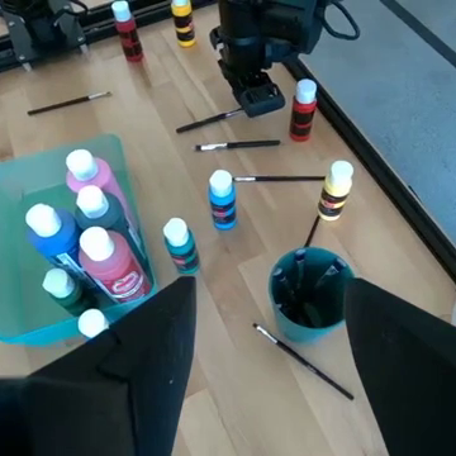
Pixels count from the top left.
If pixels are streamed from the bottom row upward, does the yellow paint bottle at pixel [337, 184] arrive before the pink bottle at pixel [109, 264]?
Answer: no
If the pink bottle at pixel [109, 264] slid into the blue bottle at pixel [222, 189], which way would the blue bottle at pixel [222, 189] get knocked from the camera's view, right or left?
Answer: right
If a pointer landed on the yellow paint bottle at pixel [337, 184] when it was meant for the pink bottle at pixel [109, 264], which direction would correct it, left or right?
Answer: left
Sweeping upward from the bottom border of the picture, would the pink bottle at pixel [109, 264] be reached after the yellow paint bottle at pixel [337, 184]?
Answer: no
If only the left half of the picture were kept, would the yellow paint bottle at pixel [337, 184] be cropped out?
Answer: yes
